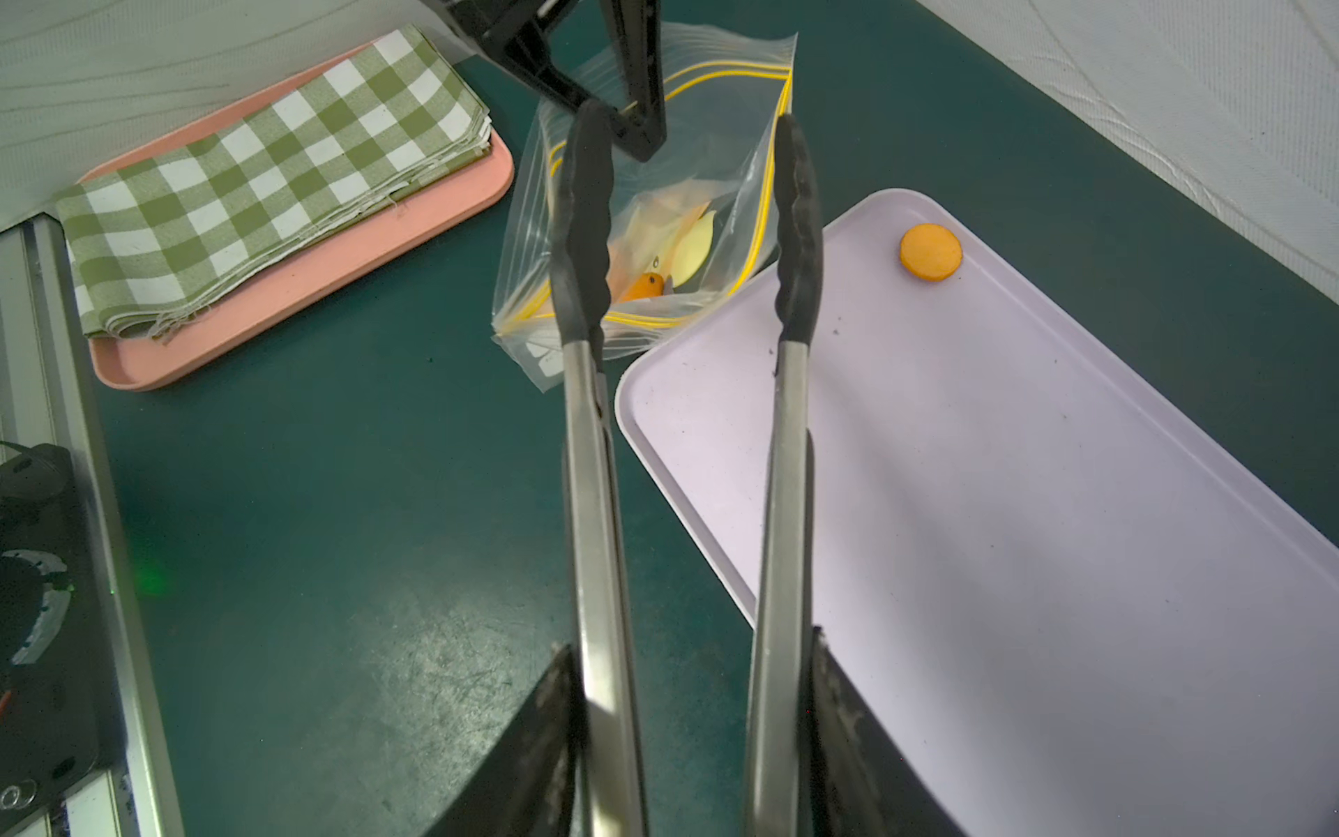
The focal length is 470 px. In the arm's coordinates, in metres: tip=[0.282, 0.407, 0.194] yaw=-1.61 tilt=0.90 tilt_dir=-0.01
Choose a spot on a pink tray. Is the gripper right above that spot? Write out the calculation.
Pink tray: at (141, 364)
Going straight down, the gripper lands at: (698, 657)
Offset right in the picture ≈ -0.381 m
Offset up in the picture ≈ 0.161 m
Picture right, in the arm's axes = (cos(yaw), sin(yaw)) = (cos(-1.61), sin(-1.61)) = (-0.039, -0.999)
Picture up, in the arm's axes = (-sin(yaw), cos(yaw)) = (0.999, -0.039)
Move = offset right * picture right + offset up * picture up = -0.381 * (-0.039, -0.999) + 0.161 * (0.999, -0.039) = (0.176, 0.374) m
New position = tip + move = (0.282, 0.407) + (0.176, 0.374) = (0.458, 0.781) m
Length of the move = sqrt(0.176^2 + 0.374^2) = 0.413 m
Lined up (within 0.02 m)? 0.413 >= 0.02, so no
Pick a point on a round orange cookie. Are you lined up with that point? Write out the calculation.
Round orange cookie: at (932, 251)
Going straight down, the gripper lands at: (698, 657)
Offset right in the picture ≈ 0.162 m
Offset up in the picture ≈ 0.240 m
Picture right, in the arm's axes = (cos(yaw), sin(yaw)) = (cos(-1.61), sin(-1.61)) = (-0.039, -0.999)
Picture up, in the arm's axes = (-sin(yaw), cos(yaw)) = (0.999, -0.039)
Move = offset right * picture right + offset up * picture up = 0.162 * (-0.039, -0.999) + 0.240 * (0.999, -0.039) = (0.233, -0.171) m
New position = tip + move = (0.282, 0.407) + (0.233, -0.171) = (0.515, 0.236) m
Length of the move = sqrt(0.233^2 + (-0.171)^2) = 0.289 m
Lined up (within 0.02 m)? 0.289 >= 0.02, so no
